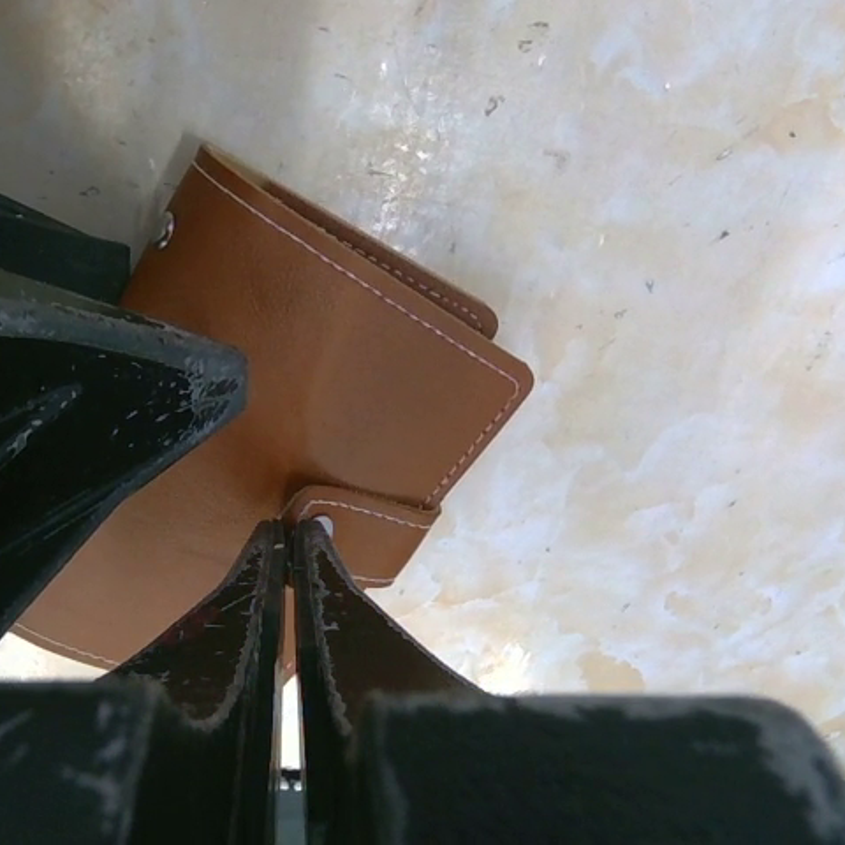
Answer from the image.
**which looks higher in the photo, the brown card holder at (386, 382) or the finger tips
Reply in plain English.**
In the photo, the brown card holder at (386, 382) appears higher than the finger tips.

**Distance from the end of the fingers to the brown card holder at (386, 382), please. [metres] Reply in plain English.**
0.034 metres from the fingertips.

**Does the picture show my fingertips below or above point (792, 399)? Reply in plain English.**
The fingertips appear below point (792, 399) in the picture.

